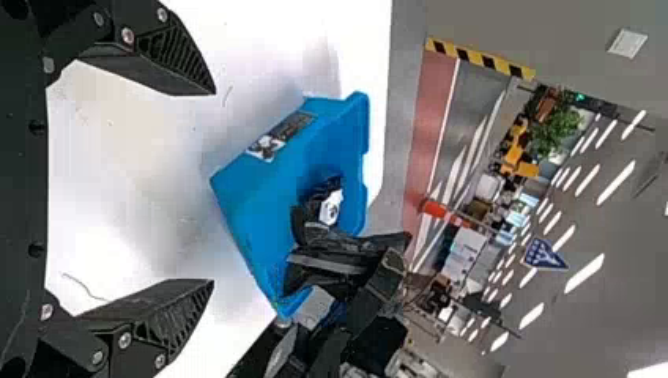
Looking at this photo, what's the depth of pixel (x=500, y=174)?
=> 9.14 m.
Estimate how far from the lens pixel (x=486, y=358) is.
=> 7.01 m.
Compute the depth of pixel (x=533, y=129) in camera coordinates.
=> 9.21 m.
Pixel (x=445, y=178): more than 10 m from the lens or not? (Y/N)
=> N.
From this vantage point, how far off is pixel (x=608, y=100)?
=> 2.06 m.
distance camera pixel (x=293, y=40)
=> 0.39 m.
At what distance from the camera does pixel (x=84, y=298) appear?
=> 0.31 m.
